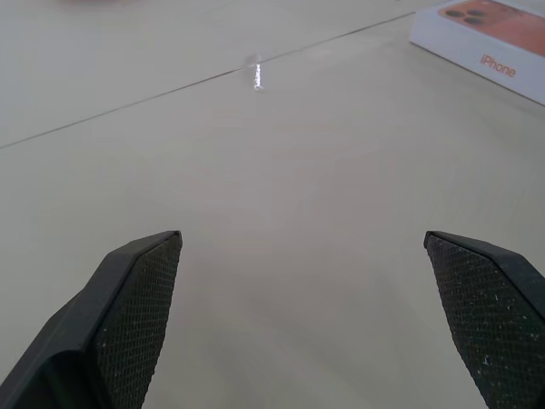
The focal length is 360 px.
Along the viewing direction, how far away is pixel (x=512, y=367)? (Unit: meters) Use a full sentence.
The depth of pixel (x=512, y=367) is 0.066 meters.
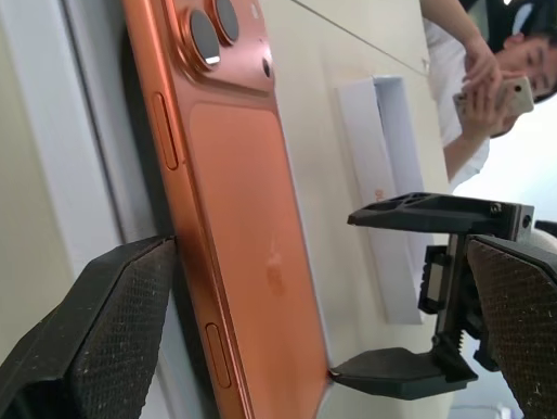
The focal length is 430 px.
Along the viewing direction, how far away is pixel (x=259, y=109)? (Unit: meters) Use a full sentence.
The depth of pixel (x=259, y=109) is 0.162 meters.
